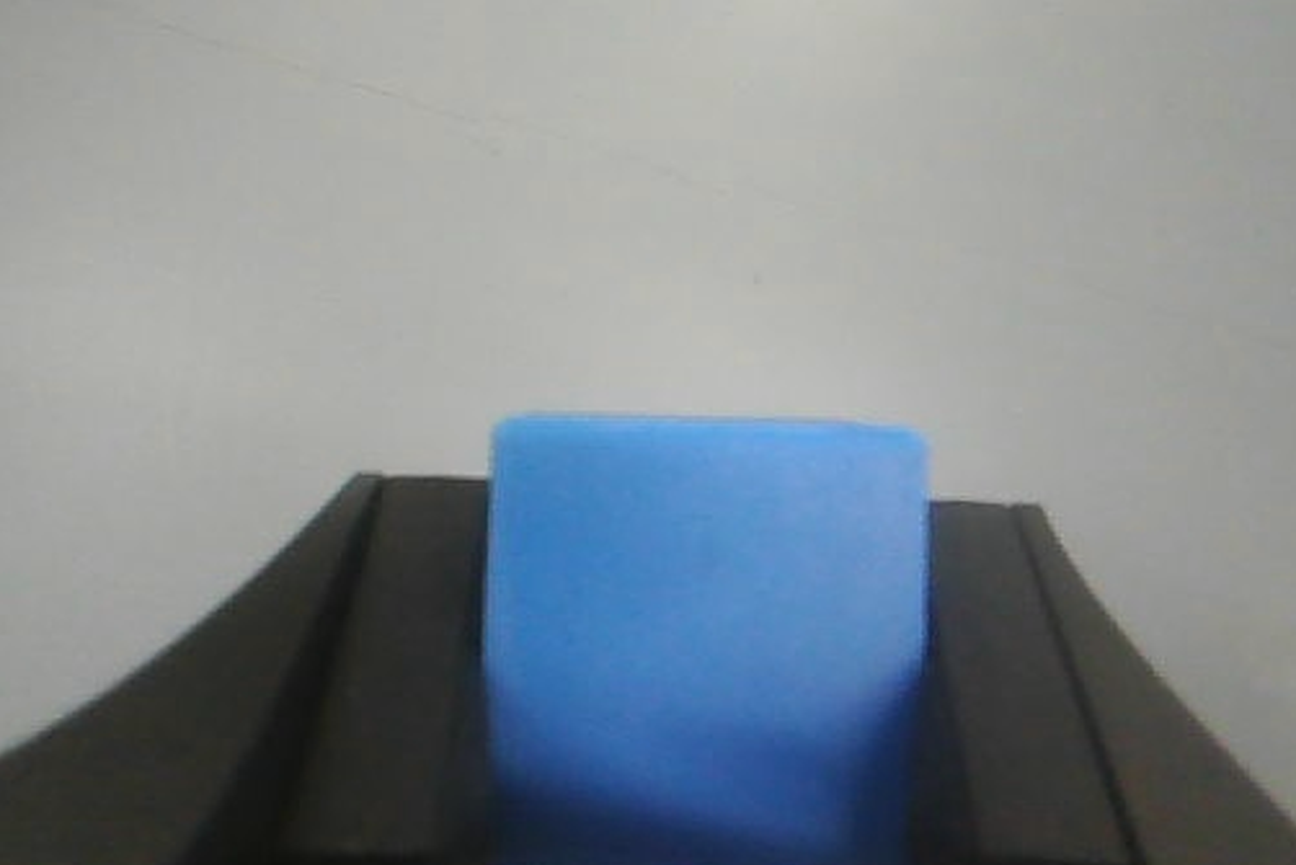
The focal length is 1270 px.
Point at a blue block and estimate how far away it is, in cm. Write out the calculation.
Position in the image: (708, 636)
Endpoints: (486, 646), (925, 651)
Span in the image = √((925 - 486)² + (651 - 646)²) = 439 px
Physical span ≈ 3.3 cm
Depth = focal length × physical span / span in the image = 1270 × 3.3 / 439 = 9.5 cm
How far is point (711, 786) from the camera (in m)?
0.098
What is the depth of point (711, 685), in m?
0.098
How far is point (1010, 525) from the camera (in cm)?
10.8
